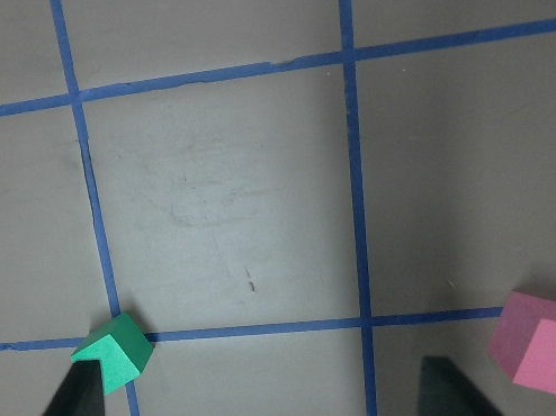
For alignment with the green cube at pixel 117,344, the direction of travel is left.
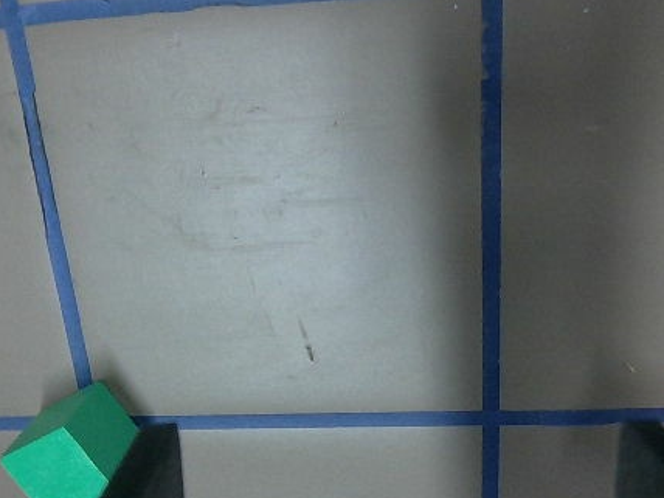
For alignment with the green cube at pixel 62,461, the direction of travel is left.
